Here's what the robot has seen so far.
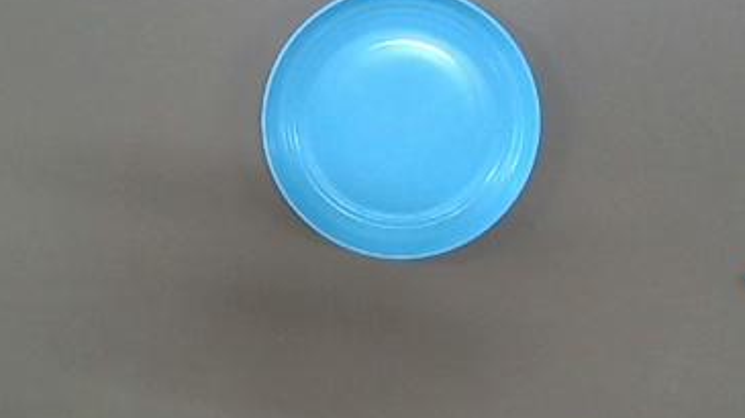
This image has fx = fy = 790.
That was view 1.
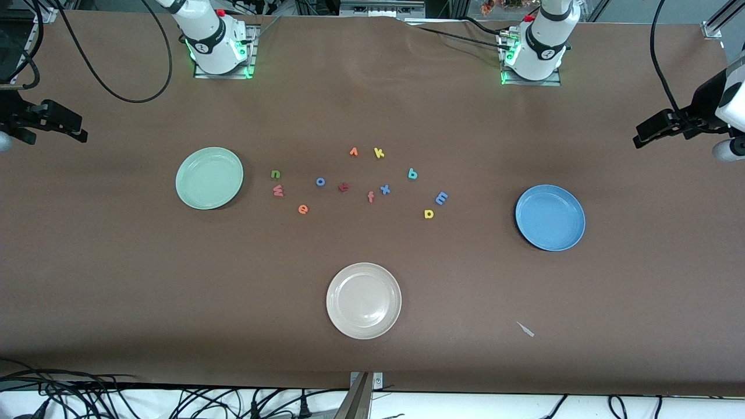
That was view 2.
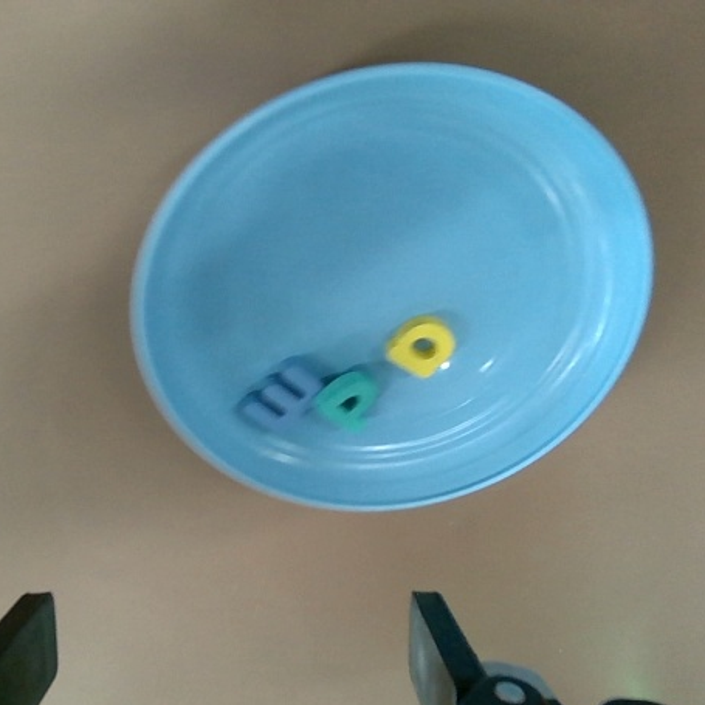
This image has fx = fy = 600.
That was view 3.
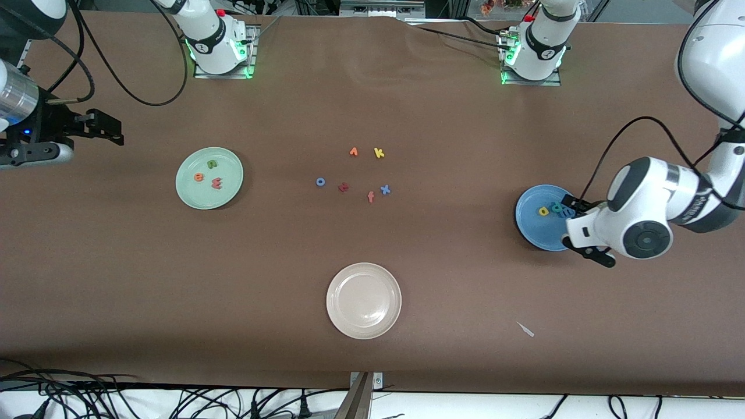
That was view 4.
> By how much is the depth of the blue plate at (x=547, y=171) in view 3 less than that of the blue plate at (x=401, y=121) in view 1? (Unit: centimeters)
36.8 centimetres
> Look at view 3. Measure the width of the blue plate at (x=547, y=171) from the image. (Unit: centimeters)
around 19.1 centimetres
